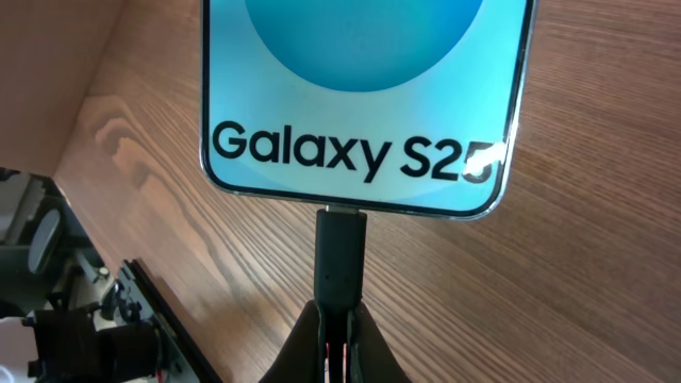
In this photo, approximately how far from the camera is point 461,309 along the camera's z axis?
0.27 metres

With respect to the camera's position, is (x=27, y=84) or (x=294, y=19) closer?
(x=294, y=19)

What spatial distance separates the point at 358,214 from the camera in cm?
8.3

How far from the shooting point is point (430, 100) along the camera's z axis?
0.237 ft

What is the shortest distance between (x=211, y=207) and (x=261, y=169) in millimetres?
394

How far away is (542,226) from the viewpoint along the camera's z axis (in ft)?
0.82

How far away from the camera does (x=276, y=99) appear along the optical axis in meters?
0.08

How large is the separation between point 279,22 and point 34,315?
400 mm

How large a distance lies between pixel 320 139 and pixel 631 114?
25.9 cm

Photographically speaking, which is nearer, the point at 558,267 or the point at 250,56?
the point at 250,56

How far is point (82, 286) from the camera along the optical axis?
211.2 centimetres

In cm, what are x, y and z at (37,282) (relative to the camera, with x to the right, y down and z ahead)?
(-181.7, 55.8, 207.4)

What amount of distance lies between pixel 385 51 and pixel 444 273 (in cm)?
24.3

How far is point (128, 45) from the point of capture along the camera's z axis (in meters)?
0.64

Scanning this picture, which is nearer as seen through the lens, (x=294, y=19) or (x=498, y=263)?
(x=294, y=19)

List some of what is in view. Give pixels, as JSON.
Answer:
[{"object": "thin black charger cable", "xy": [341, 250]}]

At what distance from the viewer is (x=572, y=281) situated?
0.772 ft

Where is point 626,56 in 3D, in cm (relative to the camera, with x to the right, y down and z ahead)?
(20.2, -9.4, 23.9)
